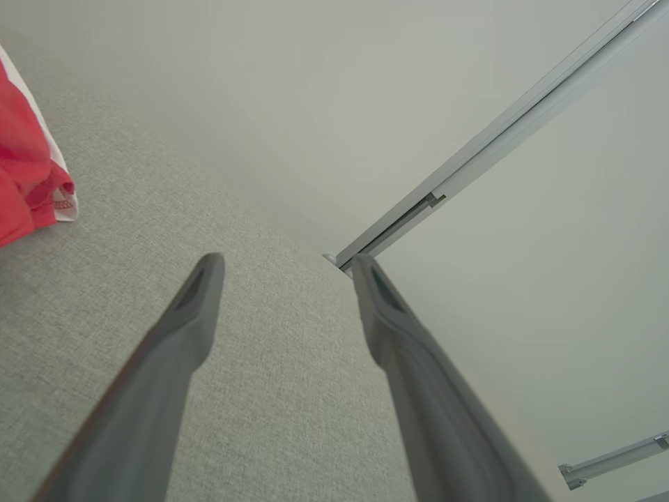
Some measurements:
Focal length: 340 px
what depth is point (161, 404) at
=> about 6.3 centimetres
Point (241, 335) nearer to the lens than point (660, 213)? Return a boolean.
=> true
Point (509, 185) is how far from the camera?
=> about 70.3 centimetres
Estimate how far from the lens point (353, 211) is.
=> about 74.4 centimetres
